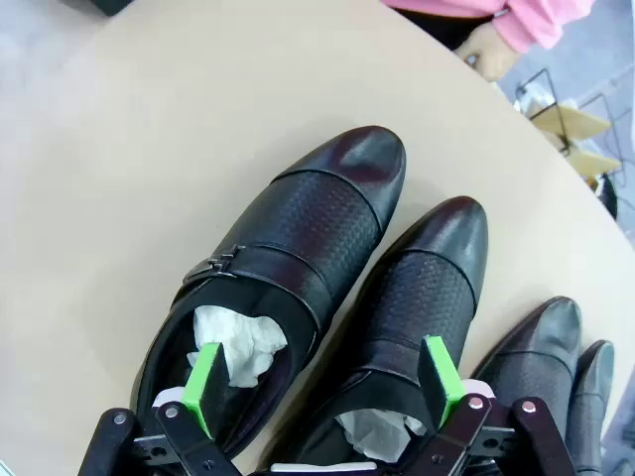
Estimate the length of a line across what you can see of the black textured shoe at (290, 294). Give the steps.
Physical size ≈ 7.4 cm
Edges: (215, 251), (331, 318)
Size in pixels = sqrt((331 - 215)^2 + (318 - 251)^2) = 134 px
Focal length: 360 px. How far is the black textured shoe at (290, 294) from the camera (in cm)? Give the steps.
Distance from the camera = focal length * physical size / size in pixels = 360 * 7.4 / 134 = 19.9 cm
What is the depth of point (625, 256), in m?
0.326
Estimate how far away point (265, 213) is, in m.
0.213
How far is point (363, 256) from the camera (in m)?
0.227
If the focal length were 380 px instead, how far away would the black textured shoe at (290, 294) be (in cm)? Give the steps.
Distance from the camera = focal length * physical size / size in pixels = 380 * 7.4 / 134 = 21.0 cm
